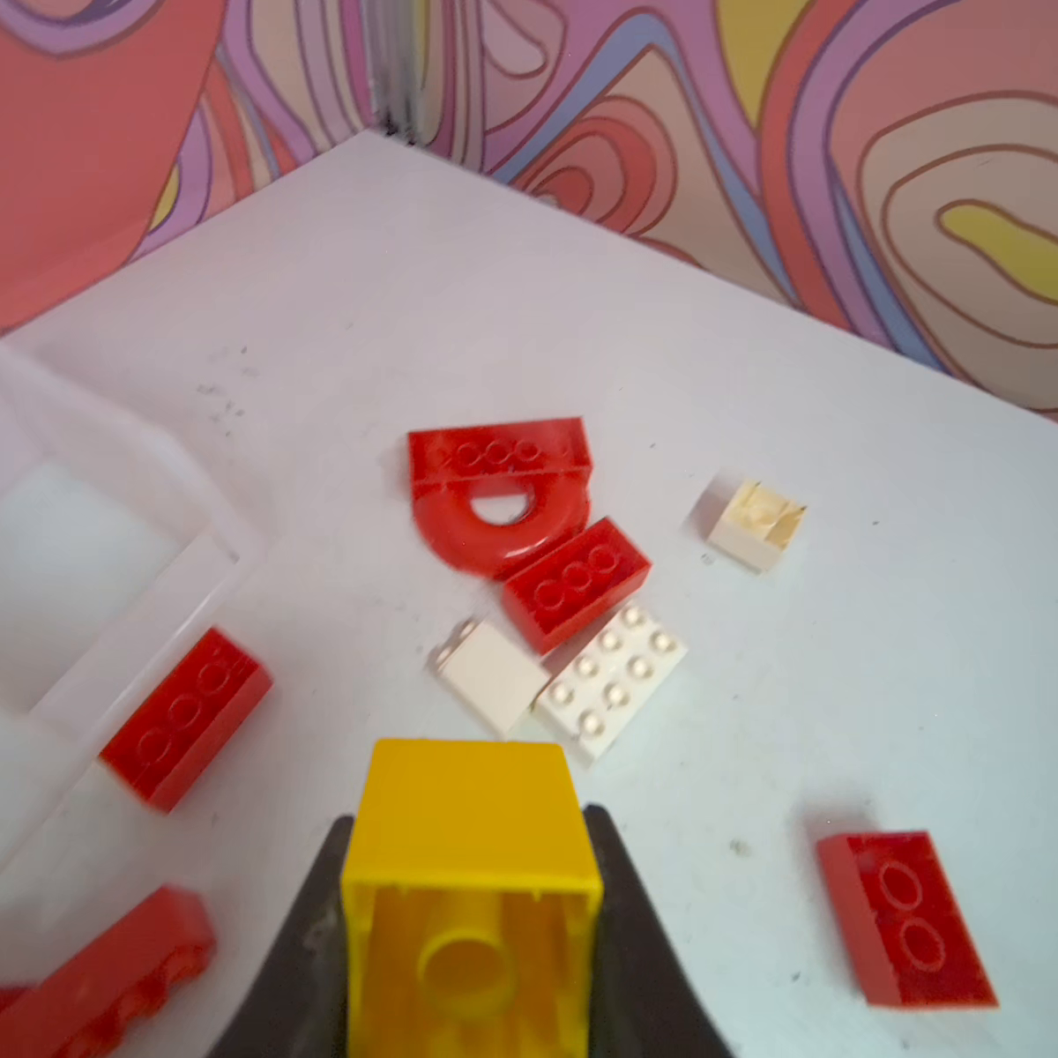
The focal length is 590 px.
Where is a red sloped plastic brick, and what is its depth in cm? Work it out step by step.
Position in the image: (892, 901)
Opposite edges: (847, 948), (956, 903)
Apparent size = sqrt((956 - 847)^2 + (948 - 903)^2) = 118 px
Physical size ≈ 3.9 cm
Distance from the camera = focal length * physical size / apparent size = 590 * 3.9 / 118 = 19.5 cm
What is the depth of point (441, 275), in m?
0.440
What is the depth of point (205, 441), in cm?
35.8
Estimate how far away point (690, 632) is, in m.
0.284
